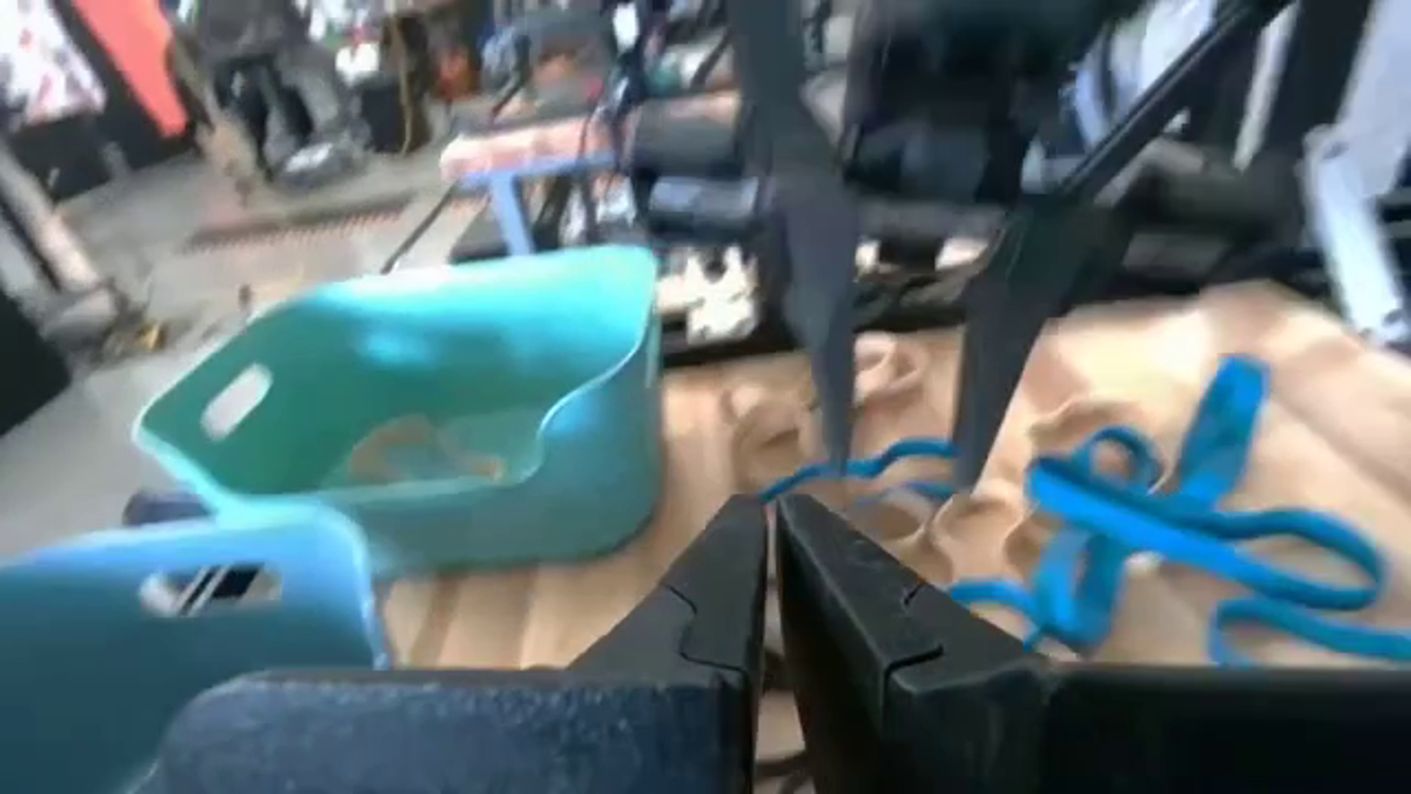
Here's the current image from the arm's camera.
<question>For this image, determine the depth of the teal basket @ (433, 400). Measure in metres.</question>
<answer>Its depth is about 0.534 metres.</answer>
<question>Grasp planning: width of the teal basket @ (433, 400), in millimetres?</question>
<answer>Roughly 260 millimetres.</answer>
